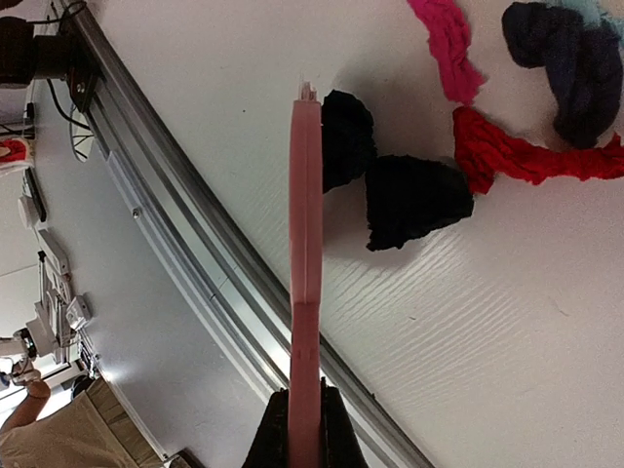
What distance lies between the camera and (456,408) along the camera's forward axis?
0.195 metres

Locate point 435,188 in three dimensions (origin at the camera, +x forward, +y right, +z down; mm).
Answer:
(160, 66, -23)

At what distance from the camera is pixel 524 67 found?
130 millimetres

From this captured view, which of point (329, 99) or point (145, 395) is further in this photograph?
point (145, 395)

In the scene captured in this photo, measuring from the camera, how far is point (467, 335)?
0.182 metres

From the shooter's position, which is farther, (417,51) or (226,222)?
(226,222)

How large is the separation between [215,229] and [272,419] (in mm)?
206

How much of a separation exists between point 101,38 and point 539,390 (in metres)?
0.563

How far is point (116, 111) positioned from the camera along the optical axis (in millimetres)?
313

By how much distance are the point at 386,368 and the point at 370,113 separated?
16.9 cm

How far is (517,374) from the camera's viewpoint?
16.7 cm

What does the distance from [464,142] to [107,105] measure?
366 mm

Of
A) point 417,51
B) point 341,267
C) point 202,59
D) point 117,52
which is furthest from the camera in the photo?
point 117,52

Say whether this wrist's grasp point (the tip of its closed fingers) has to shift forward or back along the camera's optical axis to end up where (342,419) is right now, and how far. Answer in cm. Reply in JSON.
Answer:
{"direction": "back", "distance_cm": 1.9}

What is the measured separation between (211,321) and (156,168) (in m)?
0.151

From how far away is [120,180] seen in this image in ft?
1.065

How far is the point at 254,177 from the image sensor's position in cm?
24.1

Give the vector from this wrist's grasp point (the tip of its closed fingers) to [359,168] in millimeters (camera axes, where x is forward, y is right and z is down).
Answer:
(86, 30, -88)

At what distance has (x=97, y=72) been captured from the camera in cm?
32.1

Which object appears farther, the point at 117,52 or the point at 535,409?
the point at 117,52

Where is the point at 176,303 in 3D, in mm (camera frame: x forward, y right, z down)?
(321, -131, 71)

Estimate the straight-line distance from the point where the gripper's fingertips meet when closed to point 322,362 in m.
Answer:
0.153

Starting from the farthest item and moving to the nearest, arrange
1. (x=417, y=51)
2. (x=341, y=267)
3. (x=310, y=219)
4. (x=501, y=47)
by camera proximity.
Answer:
(x=341, y=267), (x=417, y=51), (x=501, y=47), (x=310, y=219)

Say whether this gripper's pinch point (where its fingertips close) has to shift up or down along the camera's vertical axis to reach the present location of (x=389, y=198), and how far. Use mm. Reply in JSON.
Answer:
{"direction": "up", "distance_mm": 71}

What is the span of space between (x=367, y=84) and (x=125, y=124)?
0.851 feet

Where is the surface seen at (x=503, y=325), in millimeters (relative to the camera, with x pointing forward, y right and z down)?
(168, 116, 53)

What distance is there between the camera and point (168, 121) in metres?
0.282
